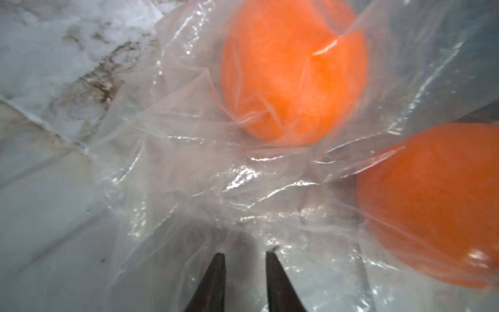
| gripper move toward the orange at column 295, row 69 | Right by 0.02 metres; up by 0.09 metres; forward by 0.02 metres |
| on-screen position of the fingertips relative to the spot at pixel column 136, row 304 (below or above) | Above |
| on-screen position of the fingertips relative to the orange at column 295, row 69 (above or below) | Below |
